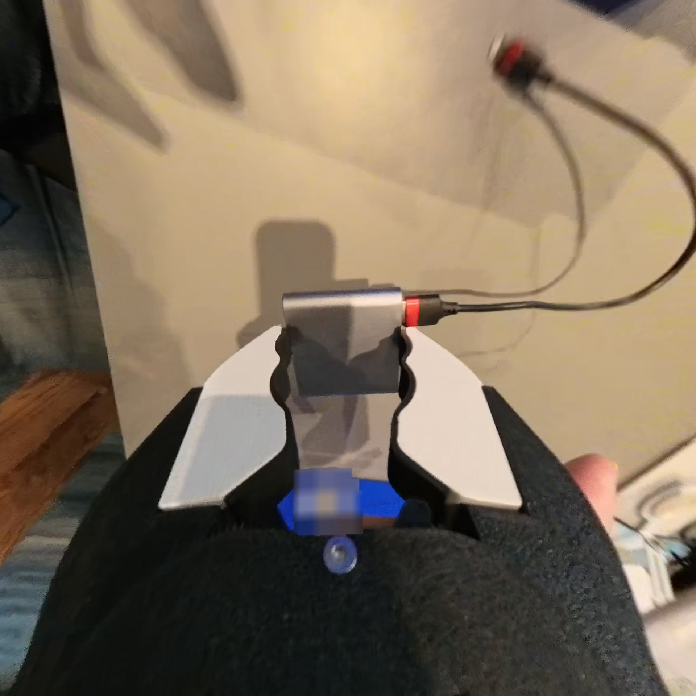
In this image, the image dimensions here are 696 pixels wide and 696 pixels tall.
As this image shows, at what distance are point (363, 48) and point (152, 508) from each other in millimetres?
197

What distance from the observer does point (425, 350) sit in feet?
0.36

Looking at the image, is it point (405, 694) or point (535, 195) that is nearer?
point (405, 694)

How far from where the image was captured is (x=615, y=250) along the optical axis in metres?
0.20

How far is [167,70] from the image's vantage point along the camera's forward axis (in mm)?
137

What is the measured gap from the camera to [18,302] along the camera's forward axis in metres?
0.31

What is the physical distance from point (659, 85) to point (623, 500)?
425 mm

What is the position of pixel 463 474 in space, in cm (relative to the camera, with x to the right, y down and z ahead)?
(2.6, 2.9, 6.7)

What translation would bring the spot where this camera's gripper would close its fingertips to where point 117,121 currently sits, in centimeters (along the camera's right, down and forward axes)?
(-11.2, -10.4, 0.1)

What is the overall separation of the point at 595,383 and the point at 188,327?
341 millimetres

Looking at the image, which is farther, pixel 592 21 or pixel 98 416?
pixel 98 416

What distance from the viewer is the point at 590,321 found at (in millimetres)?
226

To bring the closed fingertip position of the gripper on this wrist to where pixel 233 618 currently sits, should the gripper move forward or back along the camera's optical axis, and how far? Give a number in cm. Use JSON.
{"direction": "back", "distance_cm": 10.1}

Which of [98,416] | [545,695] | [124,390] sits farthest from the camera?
[98,416]

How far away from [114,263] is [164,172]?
6.6 centimetres

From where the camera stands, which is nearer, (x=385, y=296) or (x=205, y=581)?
(x=205, y=581)

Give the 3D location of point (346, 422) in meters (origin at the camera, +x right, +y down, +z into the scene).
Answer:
(-0.001, 0.067, 0.263)

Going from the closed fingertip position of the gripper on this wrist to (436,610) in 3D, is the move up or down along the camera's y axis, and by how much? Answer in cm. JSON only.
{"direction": "down", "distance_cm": 4.8}

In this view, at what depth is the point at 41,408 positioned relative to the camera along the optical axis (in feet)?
2.31

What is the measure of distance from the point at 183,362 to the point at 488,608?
228 mm

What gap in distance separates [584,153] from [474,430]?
0.626ft

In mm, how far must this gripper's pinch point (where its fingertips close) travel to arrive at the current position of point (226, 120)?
122

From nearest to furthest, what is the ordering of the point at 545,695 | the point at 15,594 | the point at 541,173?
the point at 545,695
the point at 541,173
the point at 15,594

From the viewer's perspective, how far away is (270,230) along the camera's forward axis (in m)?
0.18

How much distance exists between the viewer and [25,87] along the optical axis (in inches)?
10.59

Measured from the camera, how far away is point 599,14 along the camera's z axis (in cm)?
13.8

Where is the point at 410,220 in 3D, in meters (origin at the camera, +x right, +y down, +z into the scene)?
(0.038, -0.078, 0.179)
